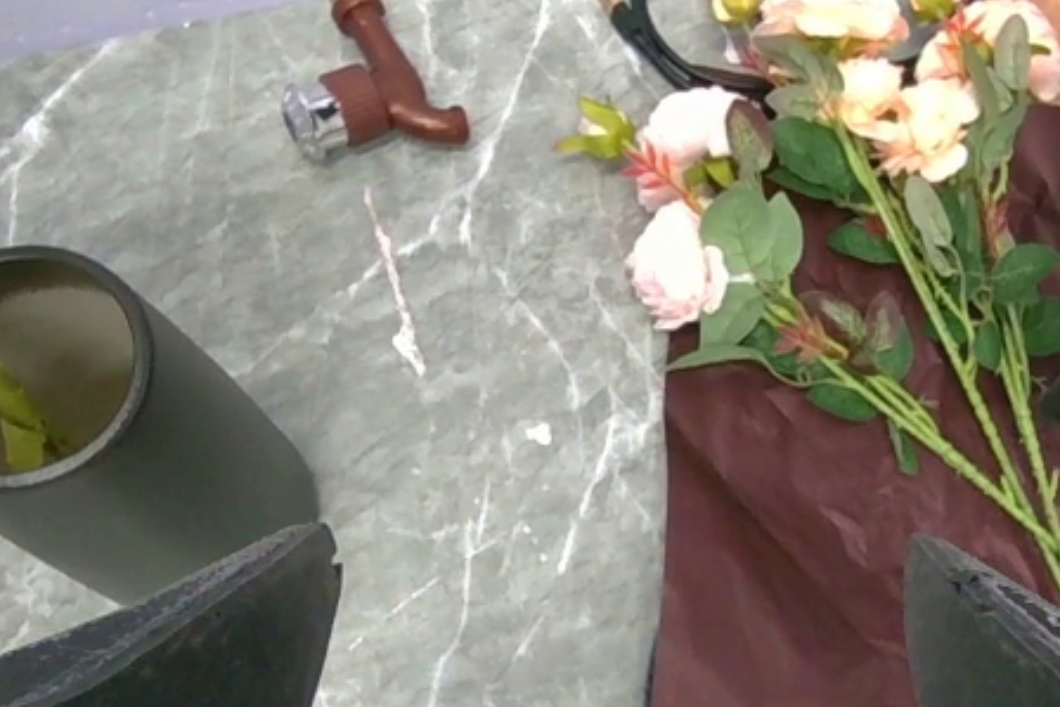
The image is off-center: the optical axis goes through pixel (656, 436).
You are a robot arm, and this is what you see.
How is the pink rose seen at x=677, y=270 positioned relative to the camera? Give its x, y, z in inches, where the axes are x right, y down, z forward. (0.4, -3.1, 19.4)
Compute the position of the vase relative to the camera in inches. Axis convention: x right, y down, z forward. (-5.8, 0.6, 12.3)
